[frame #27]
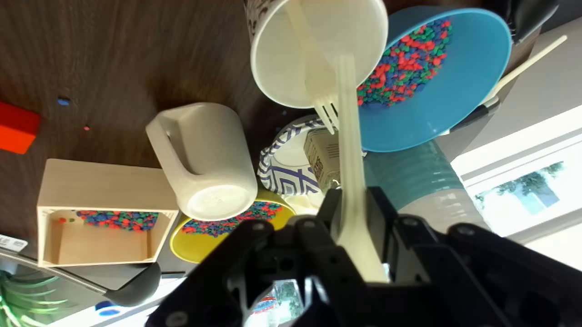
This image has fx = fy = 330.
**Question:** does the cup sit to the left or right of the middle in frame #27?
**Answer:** Left.

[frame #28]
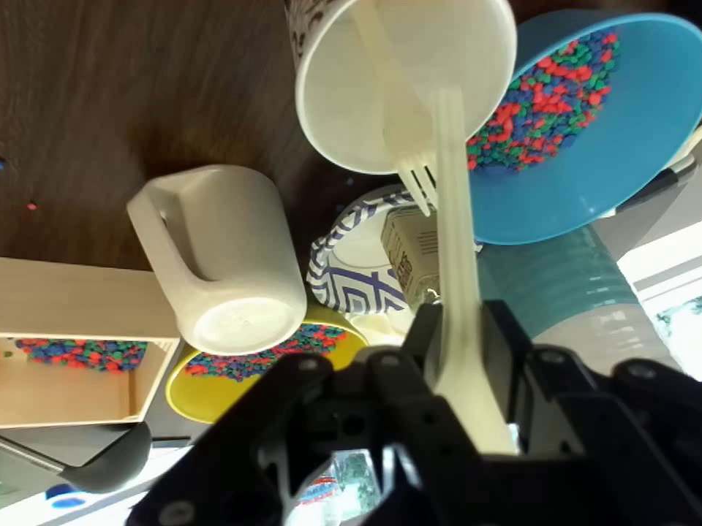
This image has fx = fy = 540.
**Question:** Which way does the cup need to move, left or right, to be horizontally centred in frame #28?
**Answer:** Right.

